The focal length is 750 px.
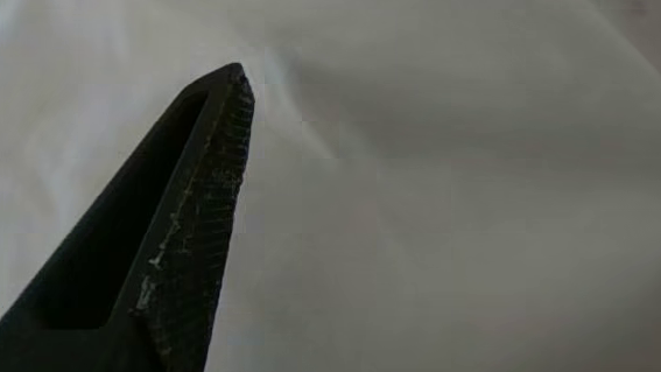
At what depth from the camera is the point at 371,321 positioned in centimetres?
15.3

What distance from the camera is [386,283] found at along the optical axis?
0.507 feet

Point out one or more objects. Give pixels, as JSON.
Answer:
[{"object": "duvet", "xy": [463, 4]}]

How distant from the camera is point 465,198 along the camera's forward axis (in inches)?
6.08

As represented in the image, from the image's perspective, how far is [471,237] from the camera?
0.15m

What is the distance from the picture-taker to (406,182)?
0.519 ft
